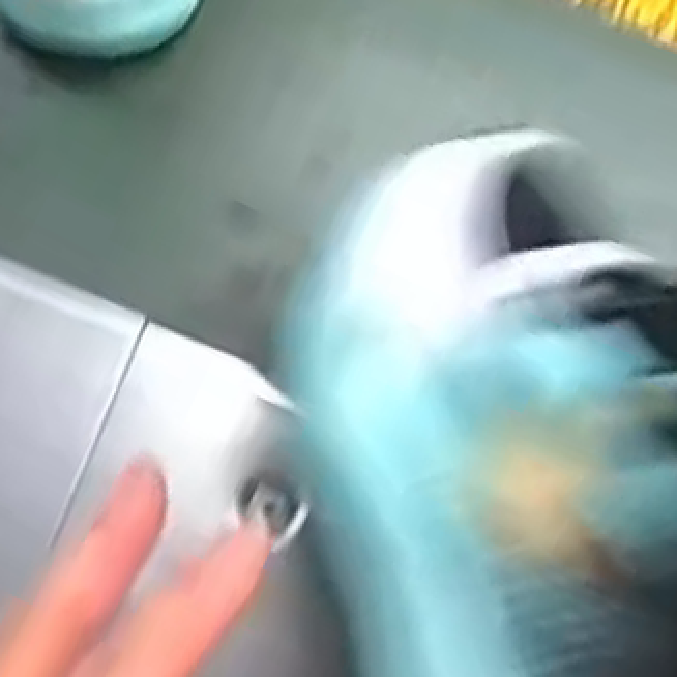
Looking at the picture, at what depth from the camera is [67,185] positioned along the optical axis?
18.52 inches

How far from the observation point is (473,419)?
32.3cm

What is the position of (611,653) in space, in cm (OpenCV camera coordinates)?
(5.2, 6.0, 29.2)

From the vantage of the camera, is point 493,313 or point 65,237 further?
point 65,237

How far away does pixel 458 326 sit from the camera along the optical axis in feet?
1.110

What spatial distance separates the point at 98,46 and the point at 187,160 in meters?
0.063

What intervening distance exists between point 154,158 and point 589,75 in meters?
0.147

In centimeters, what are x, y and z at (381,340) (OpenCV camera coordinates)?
(1.0, 0.0, 34.0)

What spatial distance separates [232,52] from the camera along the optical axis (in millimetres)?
473

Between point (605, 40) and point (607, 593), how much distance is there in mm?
234

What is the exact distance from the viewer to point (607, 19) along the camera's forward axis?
0.473 meters

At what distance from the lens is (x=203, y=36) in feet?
1.542

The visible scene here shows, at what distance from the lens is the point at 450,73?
1.557 ft

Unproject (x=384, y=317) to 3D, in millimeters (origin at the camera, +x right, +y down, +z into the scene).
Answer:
(11, -5, 343)

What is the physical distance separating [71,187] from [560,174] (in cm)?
17.3

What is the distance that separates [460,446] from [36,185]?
0.677ft

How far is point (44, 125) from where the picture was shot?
0.461m

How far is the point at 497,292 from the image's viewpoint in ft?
1.128
